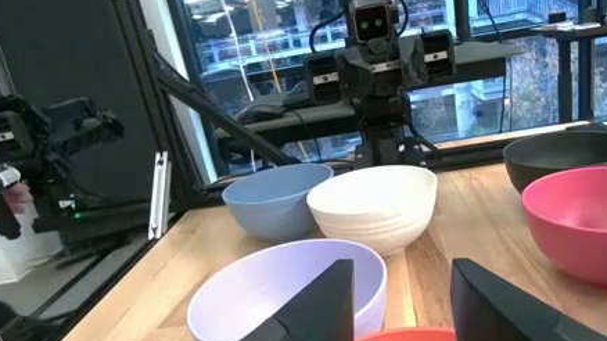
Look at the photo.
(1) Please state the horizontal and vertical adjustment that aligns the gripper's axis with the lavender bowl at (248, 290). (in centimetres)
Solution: Go 11.0 cm left and 14.8 cm down.
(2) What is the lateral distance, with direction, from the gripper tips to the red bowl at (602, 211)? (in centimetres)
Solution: Probably 23.8 cm right.
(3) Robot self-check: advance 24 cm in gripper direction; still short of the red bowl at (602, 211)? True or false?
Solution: True.
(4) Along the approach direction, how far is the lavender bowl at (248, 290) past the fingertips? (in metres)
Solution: Approx. 0.233 m.
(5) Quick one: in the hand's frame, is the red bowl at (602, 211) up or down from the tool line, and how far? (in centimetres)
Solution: You'd move 11.9 cm down.
